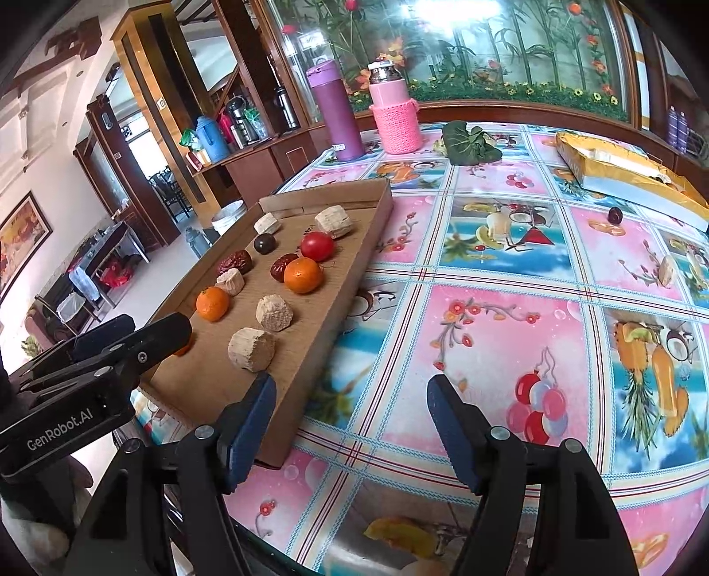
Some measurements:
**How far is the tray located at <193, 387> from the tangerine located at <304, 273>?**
About 14.2 cm apart.

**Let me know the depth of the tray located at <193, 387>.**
Approximately 20.4 cm.

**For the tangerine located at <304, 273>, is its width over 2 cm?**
Yes

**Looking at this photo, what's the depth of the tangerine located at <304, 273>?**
It's 22.5 cm away.

